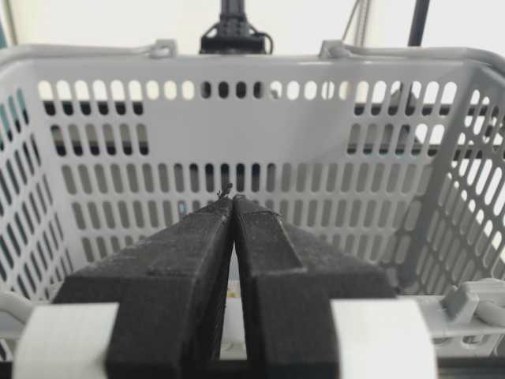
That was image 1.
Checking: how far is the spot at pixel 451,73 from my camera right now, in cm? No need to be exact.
39
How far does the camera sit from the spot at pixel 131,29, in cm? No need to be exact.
111
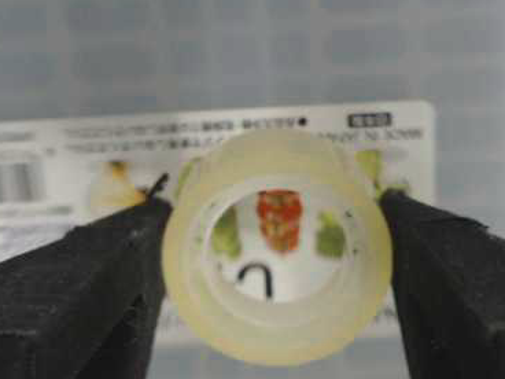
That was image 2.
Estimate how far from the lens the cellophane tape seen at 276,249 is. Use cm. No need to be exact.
19
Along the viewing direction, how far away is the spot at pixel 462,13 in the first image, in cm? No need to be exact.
115
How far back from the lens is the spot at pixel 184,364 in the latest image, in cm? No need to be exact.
20
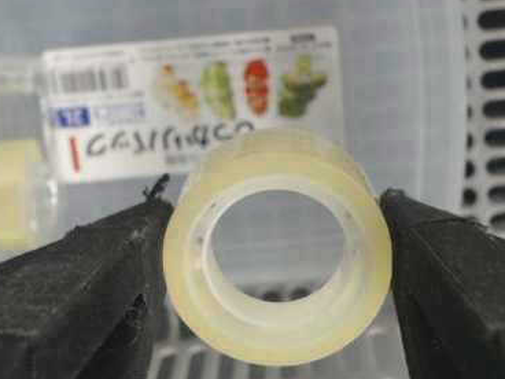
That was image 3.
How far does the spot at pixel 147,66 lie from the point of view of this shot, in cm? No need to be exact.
34
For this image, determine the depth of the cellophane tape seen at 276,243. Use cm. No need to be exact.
36
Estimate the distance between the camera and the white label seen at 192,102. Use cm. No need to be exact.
34
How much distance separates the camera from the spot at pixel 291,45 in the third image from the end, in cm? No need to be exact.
111
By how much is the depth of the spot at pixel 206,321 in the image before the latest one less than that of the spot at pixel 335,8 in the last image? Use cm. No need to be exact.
18
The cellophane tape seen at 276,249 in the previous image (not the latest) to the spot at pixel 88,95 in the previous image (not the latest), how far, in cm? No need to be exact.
5
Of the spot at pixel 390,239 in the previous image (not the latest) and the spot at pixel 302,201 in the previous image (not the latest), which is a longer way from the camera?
spot at pixel 302,201 in the previous image (not the latest)
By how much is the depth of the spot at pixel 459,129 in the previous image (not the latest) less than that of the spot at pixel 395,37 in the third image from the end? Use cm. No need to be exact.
95
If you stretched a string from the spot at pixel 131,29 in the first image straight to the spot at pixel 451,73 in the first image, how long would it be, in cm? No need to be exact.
87
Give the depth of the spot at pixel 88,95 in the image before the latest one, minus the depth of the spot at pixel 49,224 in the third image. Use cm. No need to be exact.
-16
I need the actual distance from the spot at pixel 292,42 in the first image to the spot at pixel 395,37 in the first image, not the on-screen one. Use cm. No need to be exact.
24
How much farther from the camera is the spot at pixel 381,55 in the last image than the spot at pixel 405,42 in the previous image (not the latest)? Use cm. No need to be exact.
16
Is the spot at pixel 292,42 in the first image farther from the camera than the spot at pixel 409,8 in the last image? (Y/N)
Y
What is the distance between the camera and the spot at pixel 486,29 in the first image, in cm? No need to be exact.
117
